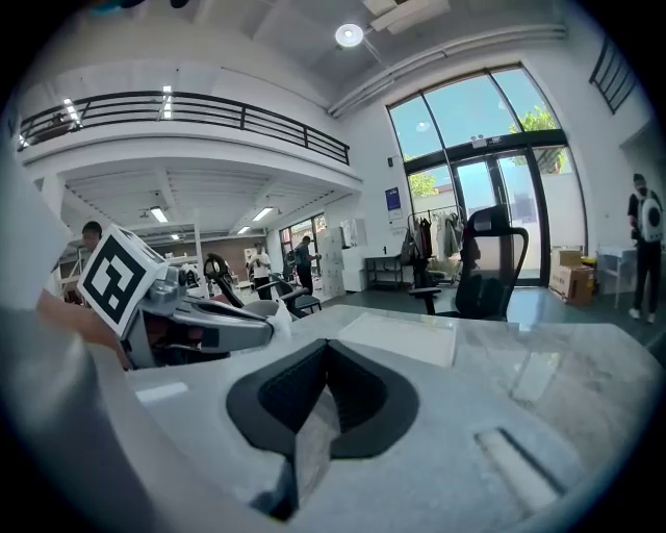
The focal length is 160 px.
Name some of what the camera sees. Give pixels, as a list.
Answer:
- white wrapper (280, 318)

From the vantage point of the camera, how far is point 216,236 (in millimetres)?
4379

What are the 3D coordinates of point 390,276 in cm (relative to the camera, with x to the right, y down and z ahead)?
(127.5, 27.1, 321.9)

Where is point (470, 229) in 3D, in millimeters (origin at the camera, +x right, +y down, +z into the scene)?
(934, -228, 833)

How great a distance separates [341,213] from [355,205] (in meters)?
0.484

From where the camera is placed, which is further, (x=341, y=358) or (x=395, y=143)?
(x=395, y=143)

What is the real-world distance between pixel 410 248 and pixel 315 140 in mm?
3098

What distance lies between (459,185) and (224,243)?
641.1 centimetres

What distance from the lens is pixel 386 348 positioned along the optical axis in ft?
0.959

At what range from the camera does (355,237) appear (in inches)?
139.35

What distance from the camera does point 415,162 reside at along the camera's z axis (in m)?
2.762

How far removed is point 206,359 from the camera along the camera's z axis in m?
0.105

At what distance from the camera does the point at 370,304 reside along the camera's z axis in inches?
106.26

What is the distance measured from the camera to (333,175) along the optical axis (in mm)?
2973

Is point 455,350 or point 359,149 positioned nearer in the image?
point 455,350

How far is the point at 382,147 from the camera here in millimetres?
3039

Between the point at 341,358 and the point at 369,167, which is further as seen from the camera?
the point at 369,167

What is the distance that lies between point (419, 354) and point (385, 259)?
10.423ft
